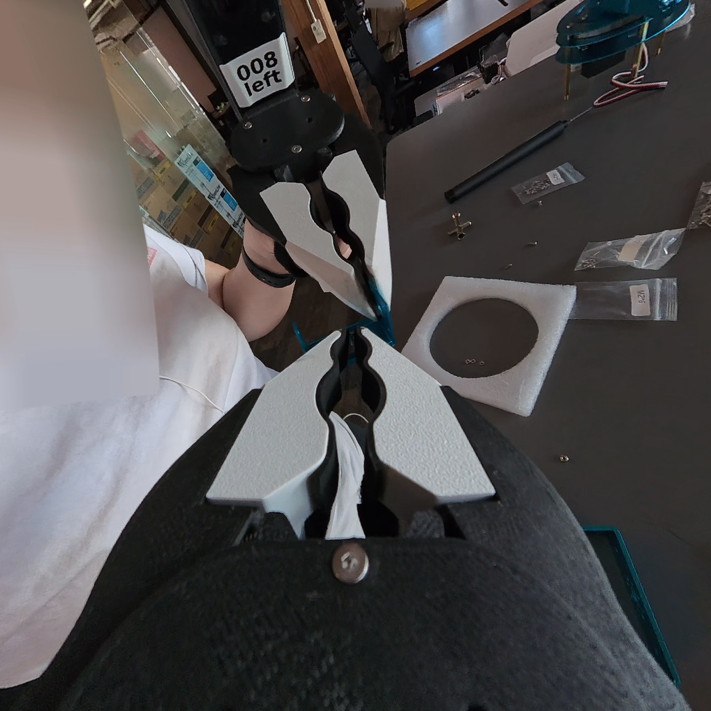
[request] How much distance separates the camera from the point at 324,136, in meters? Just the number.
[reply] 0.176
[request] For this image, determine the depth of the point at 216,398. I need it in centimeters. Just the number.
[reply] 28.9
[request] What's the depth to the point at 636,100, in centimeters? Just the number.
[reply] 34.5
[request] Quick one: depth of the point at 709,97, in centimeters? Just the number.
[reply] 30.0
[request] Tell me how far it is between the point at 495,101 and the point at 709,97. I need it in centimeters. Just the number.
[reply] 28.0
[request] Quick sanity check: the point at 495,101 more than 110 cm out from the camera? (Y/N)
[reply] N
